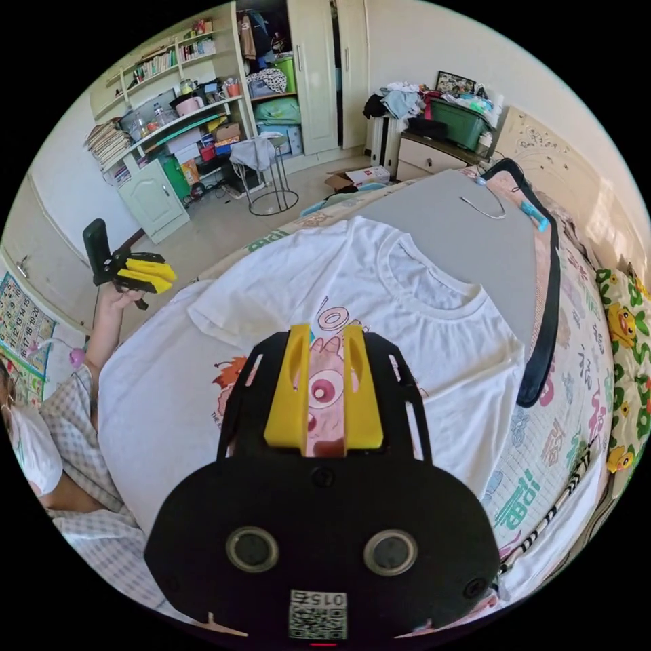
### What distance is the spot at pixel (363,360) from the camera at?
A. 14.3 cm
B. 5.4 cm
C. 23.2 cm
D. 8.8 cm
D

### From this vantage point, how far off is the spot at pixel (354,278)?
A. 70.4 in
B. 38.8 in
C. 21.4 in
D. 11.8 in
D

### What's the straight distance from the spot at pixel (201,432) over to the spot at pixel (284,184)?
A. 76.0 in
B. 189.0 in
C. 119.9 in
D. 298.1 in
A

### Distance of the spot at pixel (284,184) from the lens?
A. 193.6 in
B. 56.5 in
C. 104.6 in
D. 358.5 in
B

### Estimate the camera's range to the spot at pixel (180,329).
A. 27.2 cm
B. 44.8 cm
A

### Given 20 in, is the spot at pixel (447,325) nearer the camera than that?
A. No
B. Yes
B

